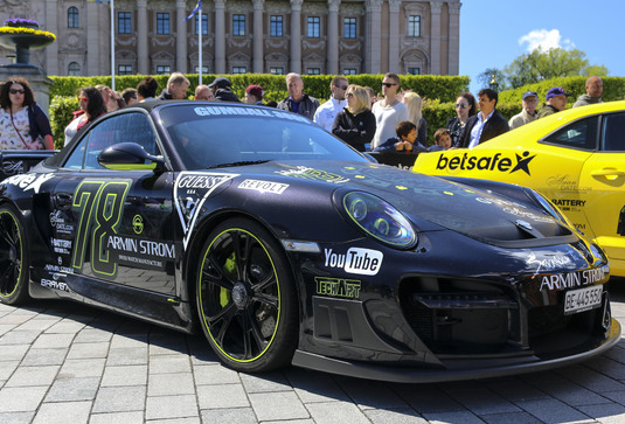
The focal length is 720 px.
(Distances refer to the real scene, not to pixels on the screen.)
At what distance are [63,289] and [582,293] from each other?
3.14 meters

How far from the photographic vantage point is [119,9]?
219 feet

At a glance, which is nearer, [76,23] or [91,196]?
[91,196]

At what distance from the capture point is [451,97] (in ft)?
165

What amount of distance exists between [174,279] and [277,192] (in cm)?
83

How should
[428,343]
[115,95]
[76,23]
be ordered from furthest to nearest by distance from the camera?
1. [76,23]
2. [115,95]
3. [428,343]

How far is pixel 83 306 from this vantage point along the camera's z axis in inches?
206

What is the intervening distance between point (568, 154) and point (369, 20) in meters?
64.0

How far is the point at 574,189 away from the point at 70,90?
44.9m

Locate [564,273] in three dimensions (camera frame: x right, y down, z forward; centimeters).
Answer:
(108, 27, 309)

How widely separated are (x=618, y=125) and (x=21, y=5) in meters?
66.1

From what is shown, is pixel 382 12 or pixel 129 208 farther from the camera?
pixel 382 12

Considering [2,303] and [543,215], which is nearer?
[543,215]

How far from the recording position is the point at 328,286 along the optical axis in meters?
3.01

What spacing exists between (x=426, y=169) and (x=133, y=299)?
9.57 ft

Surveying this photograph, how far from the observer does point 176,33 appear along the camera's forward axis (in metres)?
66.5

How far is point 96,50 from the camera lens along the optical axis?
206ft

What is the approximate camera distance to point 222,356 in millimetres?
3514

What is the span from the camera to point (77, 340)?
4.17 metres

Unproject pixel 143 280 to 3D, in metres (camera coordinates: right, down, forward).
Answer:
(-0.92, 0.37, 3.94)

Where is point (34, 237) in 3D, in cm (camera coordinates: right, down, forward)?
(-186, 17, 487)

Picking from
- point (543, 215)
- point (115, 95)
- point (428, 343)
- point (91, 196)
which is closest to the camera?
point (428, 343)

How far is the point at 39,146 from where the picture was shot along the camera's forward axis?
8.04 meters
